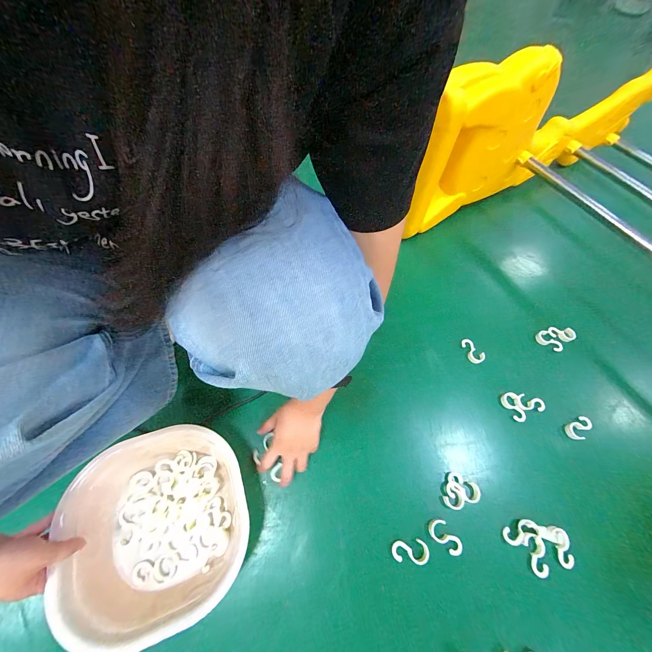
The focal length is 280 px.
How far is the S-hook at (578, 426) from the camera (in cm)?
55.3
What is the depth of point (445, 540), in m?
0.455
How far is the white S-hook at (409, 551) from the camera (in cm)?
44.7
